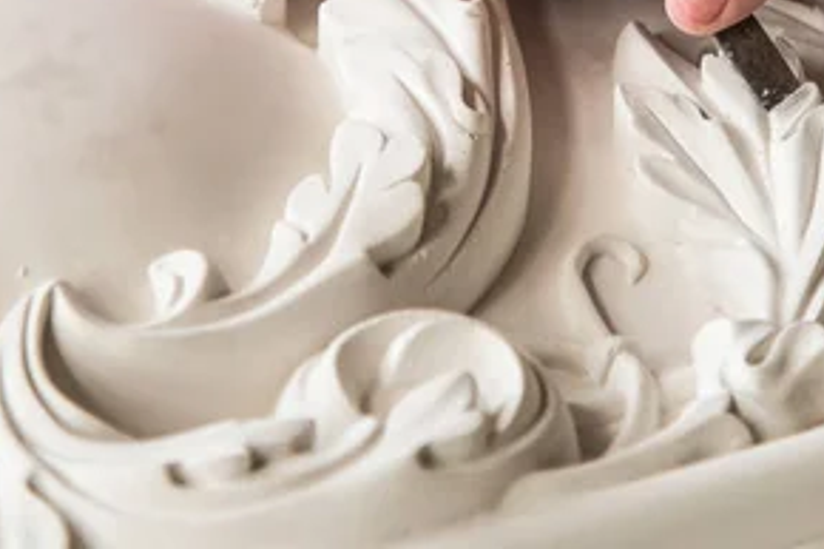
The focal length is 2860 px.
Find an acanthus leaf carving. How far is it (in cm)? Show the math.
Position in the image: (743, 177)
Opposite edges: (626, 32), (819, 277)
Size in the image = sqrt((819 - 626)^2 + (277 - 32)^2) = 312 px
Actual size ≈ 6.5 cm
Distance = focal length * actual size / size in the image = 2860 * 6.5 / 312 = 59.6 cm
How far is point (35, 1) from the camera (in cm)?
60.8
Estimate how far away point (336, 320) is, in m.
0.564
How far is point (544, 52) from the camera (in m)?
0.646
